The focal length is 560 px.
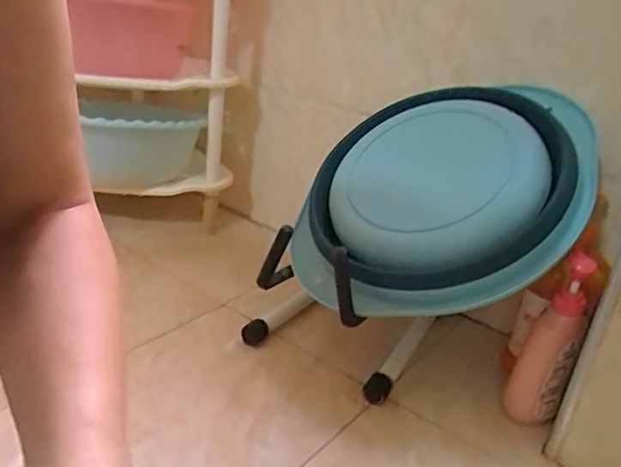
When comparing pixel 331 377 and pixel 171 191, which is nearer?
pixel 331 377

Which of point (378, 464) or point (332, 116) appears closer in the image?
point (378, 464)

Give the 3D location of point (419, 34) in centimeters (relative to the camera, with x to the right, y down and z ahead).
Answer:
(16.3, -29.8, 84.4)

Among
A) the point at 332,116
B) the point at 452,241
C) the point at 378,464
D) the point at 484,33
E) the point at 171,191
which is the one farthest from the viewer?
the point at 171,191

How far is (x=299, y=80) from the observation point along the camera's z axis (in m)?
1.038

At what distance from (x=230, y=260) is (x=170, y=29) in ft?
1.382

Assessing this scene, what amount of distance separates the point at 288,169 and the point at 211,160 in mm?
159

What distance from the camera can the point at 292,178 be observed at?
3.656 ft

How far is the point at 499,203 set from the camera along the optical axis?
0.696 meters

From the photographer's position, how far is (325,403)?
2.397 ft

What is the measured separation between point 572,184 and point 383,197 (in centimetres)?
23.2

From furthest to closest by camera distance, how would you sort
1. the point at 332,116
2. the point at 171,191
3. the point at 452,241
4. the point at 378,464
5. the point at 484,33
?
the point at 171,191 → the point at 332,116 → the point at 484,33 → the point at 452,241 → the point at 378,464

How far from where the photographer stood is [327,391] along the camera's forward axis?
75.2 centimetres

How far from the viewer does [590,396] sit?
634 mm

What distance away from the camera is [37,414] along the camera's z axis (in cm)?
27.7

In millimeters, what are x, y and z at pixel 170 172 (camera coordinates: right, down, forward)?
(-276, -119, 1107)

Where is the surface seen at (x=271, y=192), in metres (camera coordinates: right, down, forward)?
(-0.080, -0.083, 1.147)

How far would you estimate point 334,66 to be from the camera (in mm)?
967

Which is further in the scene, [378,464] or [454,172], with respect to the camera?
[454,172]

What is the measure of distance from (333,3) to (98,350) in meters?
0.806

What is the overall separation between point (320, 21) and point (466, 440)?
2.306 ft

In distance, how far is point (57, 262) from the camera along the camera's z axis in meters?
0.306

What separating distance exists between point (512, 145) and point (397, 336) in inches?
12.41
